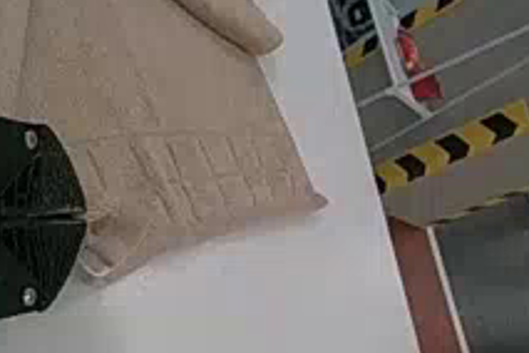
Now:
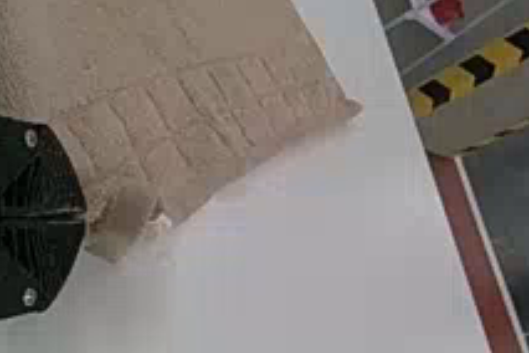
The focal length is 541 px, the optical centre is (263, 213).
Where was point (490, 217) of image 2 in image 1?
[458, 289]
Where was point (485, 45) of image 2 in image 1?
[461, 125]
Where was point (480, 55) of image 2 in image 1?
[455, 135]
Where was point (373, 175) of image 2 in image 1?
[342, 287]
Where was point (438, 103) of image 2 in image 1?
[413, 176]
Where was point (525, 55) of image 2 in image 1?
[498, 138]
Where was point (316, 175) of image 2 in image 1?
[282, 292]
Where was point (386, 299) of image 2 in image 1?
out of view
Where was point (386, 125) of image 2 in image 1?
[358, 232]
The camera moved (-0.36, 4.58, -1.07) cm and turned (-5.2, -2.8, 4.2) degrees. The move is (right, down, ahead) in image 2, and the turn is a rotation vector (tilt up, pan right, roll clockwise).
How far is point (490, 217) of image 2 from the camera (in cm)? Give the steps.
Same point in image 1: (458, 289)
Lens distortion: small
With the camera's turn undone = (458, 289) rotated by (5.2, 2.8, -4.2) degrees = (490, 225)
Shift in y = 225 − 217 = 8 px, too small to triangulate
Depth by eye ≈ 313.3 cm
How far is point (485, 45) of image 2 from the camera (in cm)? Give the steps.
Same point in image 1: (461, 125)
Lens distortion: small
With the camera's turn undone = (461, 125) rotated by (5.2, 2.8, -4.2) degrees = (487, 56)
Shift in y = 56 − 45 = 11 px
Pixels from centre = 56 − 213 = -157 px
Depth = (focal length × move down − pixels from centre × move ahead) ÷ shift = (541 × 4.58 − (-157) × (-1.07)) ÷ 11 = (2477.78 − 167.99) ÷ 11 = 2309.79 ÷ 11 = 210.0 cm
